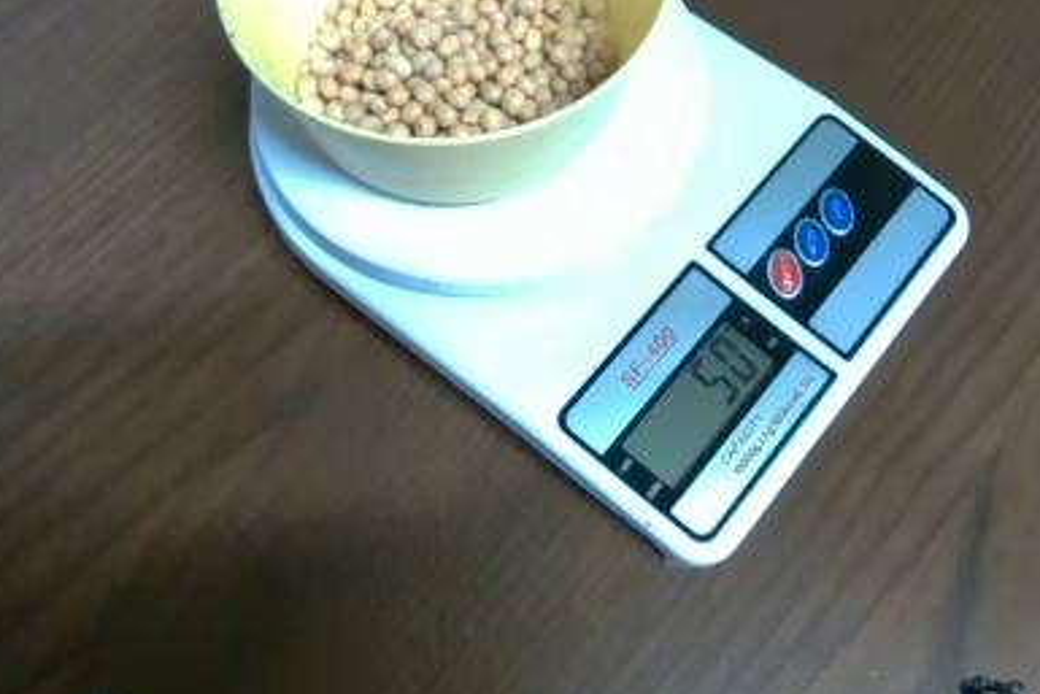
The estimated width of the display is 1.9 centimeters.
